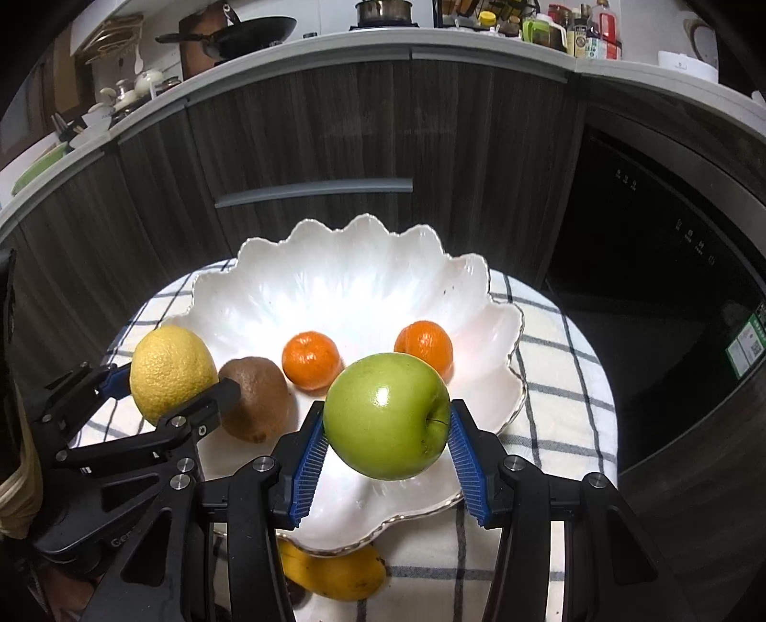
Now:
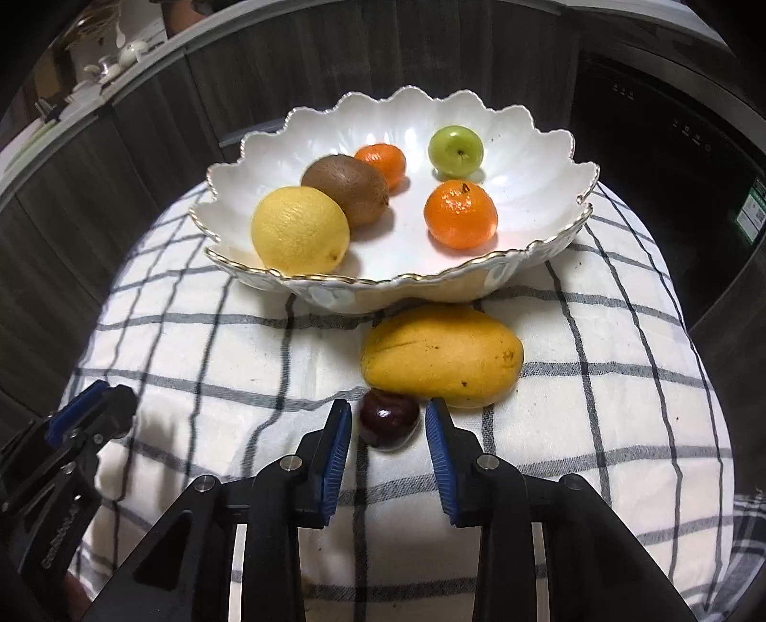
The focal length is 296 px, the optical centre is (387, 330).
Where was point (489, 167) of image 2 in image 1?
hidden
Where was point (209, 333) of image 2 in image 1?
hidden
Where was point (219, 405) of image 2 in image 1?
hidden
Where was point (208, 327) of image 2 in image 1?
hidden
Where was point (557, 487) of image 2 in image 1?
on the gripper
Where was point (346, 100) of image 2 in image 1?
[301, 227]
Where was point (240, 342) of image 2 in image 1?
hidden
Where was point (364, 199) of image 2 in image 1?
[279, 402]
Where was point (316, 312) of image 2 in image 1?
hidden
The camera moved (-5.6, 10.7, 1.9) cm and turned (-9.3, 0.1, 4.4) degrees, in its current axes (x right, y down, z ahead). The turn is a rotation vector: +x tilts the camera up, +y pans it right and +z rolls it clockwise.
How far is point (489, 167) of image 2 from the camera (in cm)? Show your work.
Match in image 1: hidden, so can't triangulate
Estimated depth ≈ 23.4 cm
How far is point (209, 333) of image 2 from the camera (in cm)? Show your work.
Match in image 1: hidden, so can't triangulate
Estimated depth ≈ 18.0 cm
